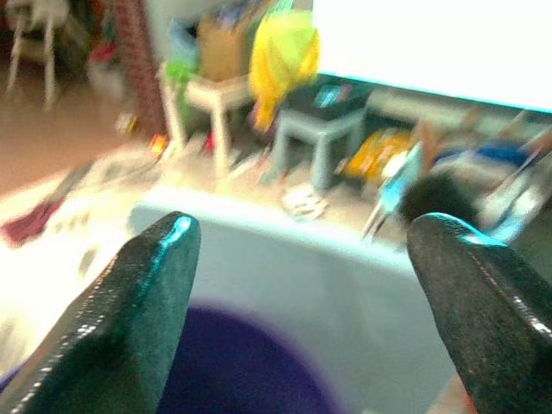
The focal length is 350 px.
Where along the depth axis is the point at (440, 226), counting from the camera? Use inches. 3.5
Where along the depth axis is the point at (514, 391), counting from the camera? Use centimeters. 6.2
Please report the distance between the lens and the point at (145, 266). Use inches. 2.7
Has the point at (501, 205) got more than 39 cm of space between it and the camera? Yes.
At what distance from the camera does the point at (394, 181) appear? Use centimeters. 105.0
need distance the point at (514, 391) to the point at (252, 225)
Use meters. 0.271
